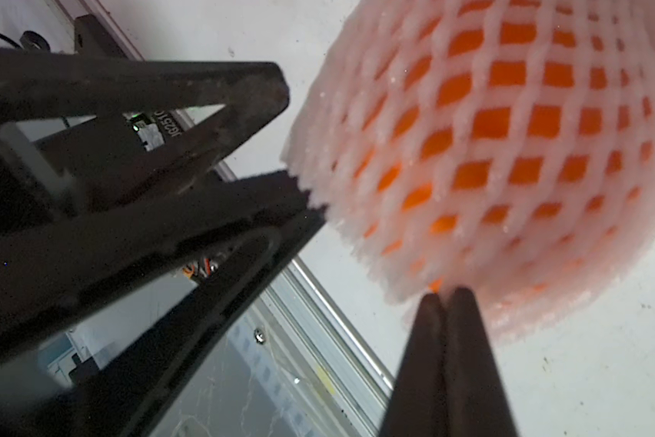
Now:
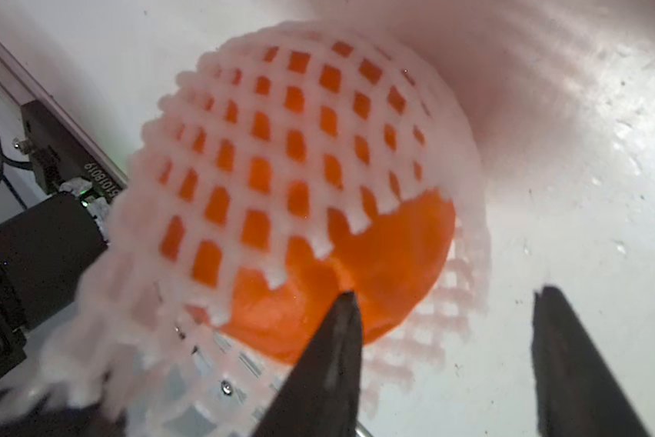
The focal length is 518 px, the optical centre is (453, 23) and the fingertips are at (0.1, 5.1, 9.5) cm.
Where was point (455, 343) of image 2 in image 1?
[548, 338]
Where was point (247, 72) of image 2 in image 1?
out of view
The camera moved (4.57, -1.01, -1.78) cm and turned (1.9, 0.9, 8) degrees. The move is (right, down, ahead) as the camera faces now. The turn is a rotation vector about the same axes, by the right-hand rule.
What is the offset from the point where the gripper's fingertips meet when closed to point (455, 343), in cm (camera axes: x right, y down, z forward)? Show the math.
In image 1: (548, 338)
Lens distortion: small
With the camera's turn undone = (548, 338) rotated by (-1.9, -0.9, -8) degrees = (586, 345)
Parallax in x = 586 - 455 = 131 px
Pixels from centre = 586 - 453 = 133 px
Depth = (focal length * move right - pixels from centre * move ahead) / parallax = (518 * 4.57 - 133 * (-1.78)) / 131 = (2367.26 - (-236.74)) / 131 = 2604 / 131 = 19.9 cm
Right of the camera ≈ 0.1 cm
Down from the camera ≈ 11.5 cm
From the fingertips = (right, down, depth) - fingertips = (0.1, 11.5, 19.9) - (0.1, 5.1, 9.5) = (0.0, 6.4, 10.4) cm
Between the fingers? no
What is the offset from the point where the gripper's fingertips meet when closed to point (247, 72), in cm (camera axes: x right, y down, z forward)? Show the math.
In image 1: out of view, so can't triangulate
Estimated depth ≈ 13.3 cm
Right of the camera = (x - centre x) * depth / focal length = (247 - 453) * 13.3 / 518 = -5.3 cm
Down from the camera = (y - centre y) * depth / focal length = (72 - 23) * 13.3 / 518 = 1.3 cm
From the fingertips = (right, down, depth) - fingertips = (-5.3, 1.3, 13.3) - (0.1, 5.1, 9.5) = (-5.4, -3.8, 3.8) cm
Between the fingers? no
